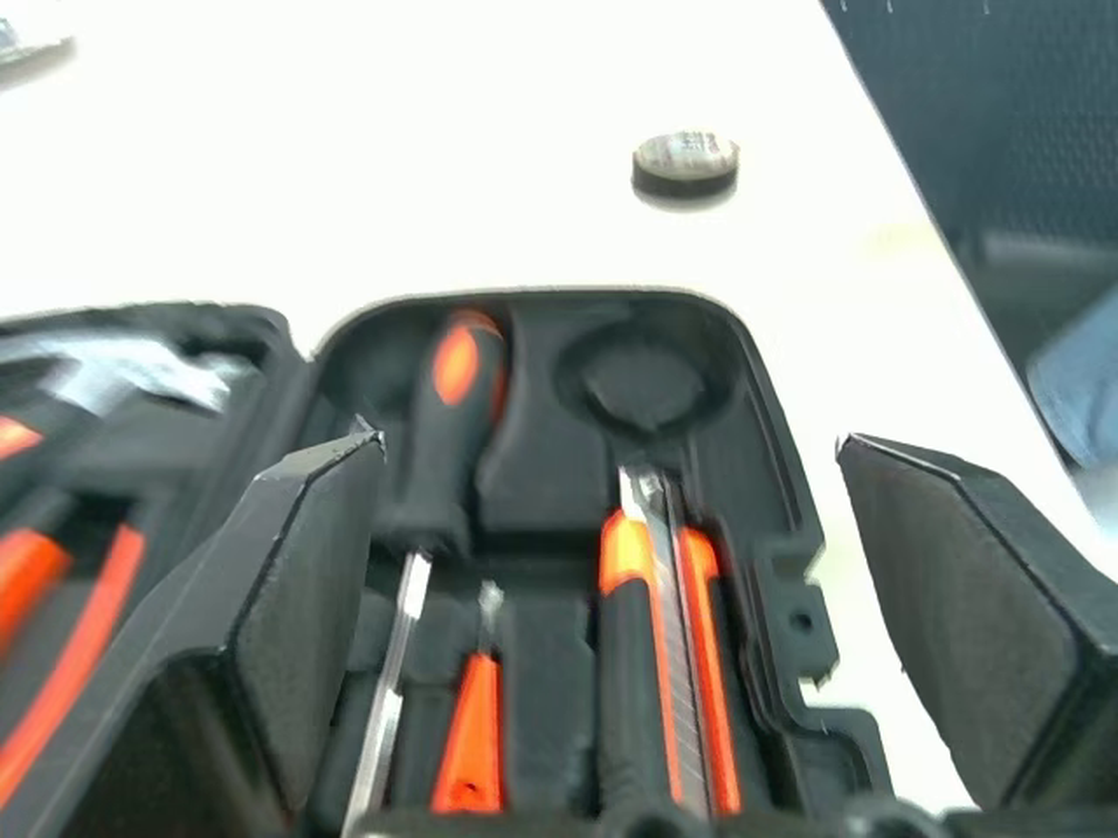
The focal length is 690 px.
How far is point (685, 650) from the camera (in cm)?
15.1
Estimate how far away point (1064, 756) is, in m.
0.061
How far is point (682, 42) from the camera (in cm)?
44.5
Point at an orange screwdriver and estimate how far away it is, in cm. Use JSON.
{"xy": [657, 638], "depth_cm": 14.9}
